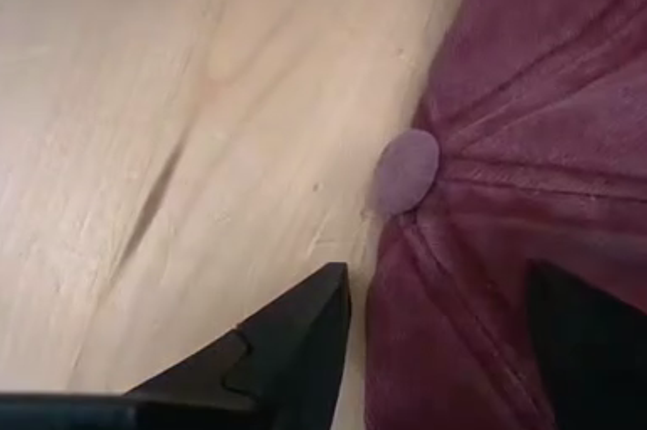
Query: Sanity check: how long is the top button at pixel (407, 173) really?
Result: 0.8 inches.
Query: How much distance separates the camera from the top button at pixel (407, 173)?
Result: 4.3 inches.
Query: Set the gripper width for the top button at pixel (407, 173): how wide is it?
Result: 0.4 inches.
